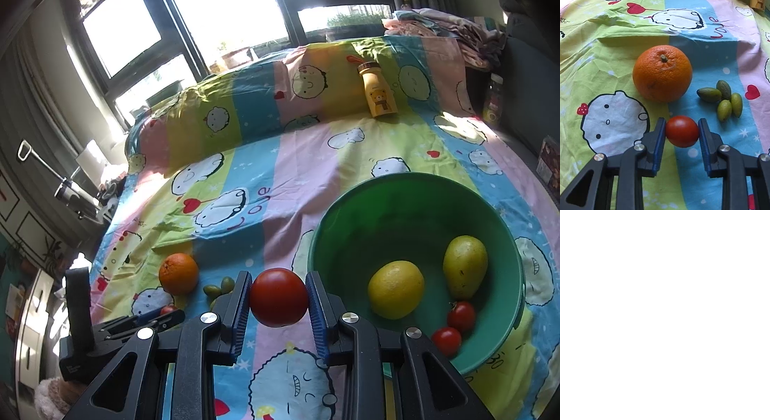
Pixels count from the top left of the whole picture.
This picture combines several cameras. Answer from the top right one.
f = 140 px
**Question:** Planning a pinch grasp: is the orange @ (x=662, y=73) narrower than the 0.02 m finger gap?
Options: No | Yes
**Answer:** No

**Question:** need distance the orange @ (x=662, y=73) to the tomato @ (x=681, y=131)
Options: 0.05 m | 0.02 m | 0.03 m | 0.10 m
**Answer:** 0.05 m

